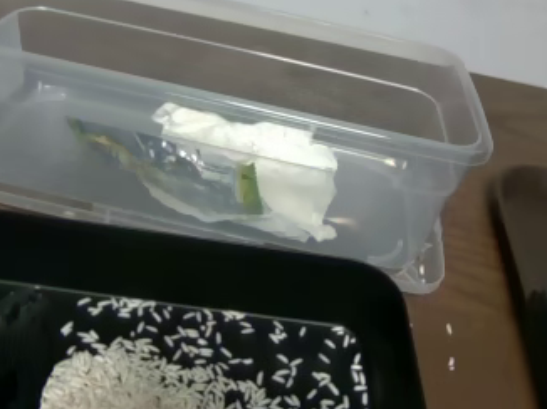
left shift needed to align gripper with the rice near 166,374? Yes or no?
yes
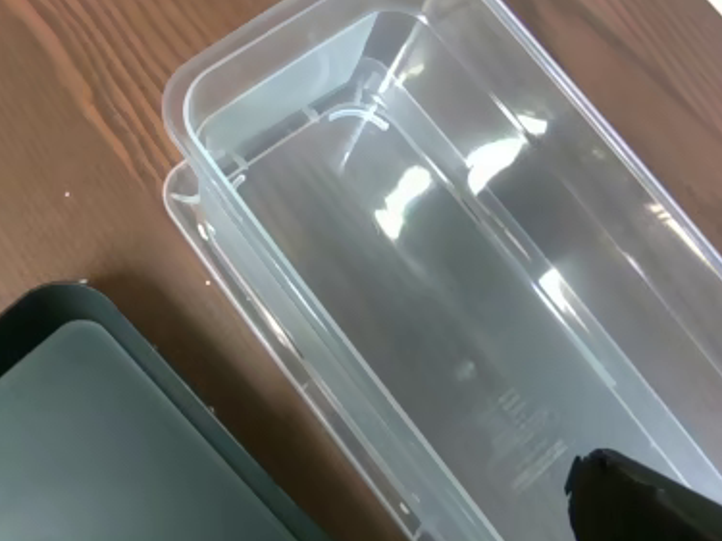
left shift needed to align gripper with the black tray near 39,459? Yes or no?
yes
